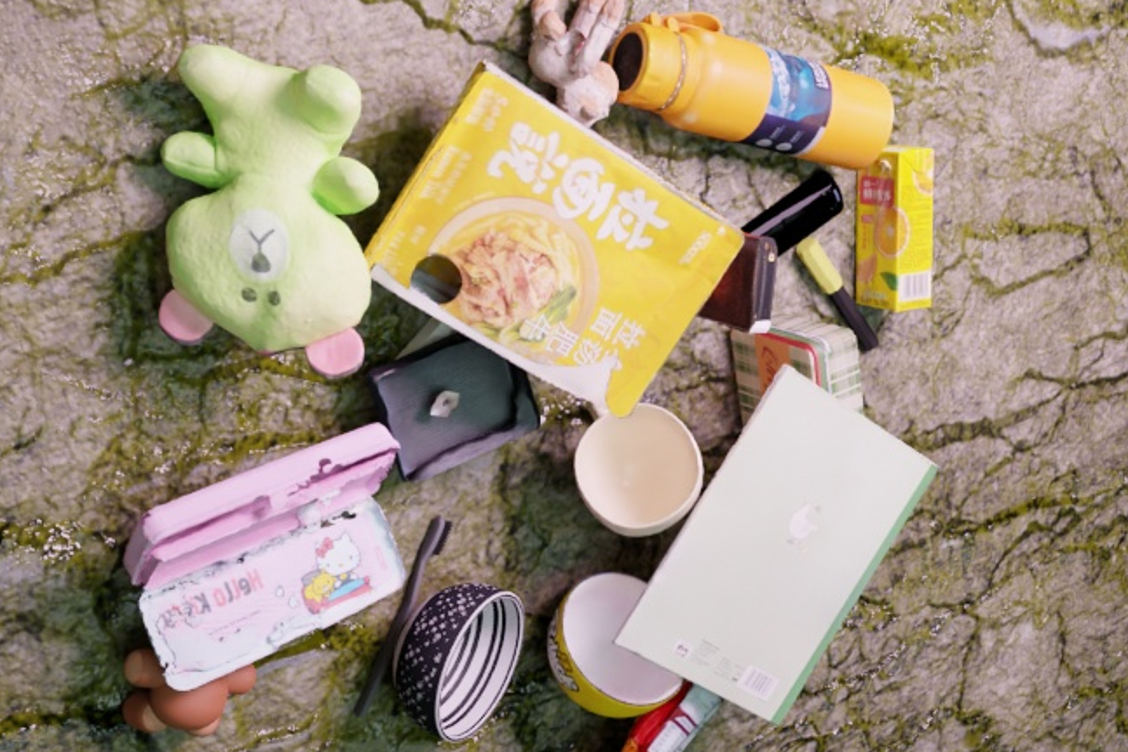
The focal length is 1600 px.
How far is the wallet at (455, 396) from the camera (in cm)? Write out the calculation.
Endpoints: (389, 431), (522, 370)
True size: about 10.7 cm
Size in pixels = sqrt((522 - 389)^2 + (431 - 370)^2) = 146 px
Distance from the camera = focal length * true size / size in pixels = 1600 * 10.7 / 146 = 117.3 cm
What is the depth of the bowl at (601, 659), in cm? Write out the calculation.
Endpoints: (586, 578), (639, 716)
True size: about 11.9 cm
Size in pixels = sqrt((639 - 586)^2 + (716 - 578)^2) = 148 px
Distance from the camera = focal length * true size / size in pixels = 1600 * 11.9 / 148 = 128.6 cm
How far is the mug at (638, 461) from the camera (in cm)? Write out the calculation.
Endpoints: (641, 402), (640, 537)
True size: about 10.5 cm
Size in pixels = sqrt((641 - 640)^2 + (537 - 402)^2) = 135 px
Distance from the camera = focal length * true size / size in pixels = 1600 * 10.5 / 135 = 124.4 cm
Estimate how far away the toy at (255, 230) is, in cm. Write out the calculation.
Endpoints: (326, 66), (328, 378)
True size: about 20.4 cm
Size in pixels = sqrt((328 - 326)^2 + (378 - 66)^2) = 312 px
Distance from the camera = focal length * true size / size in pixels = 1600 * 20.4 / 312 = 104.6 cm
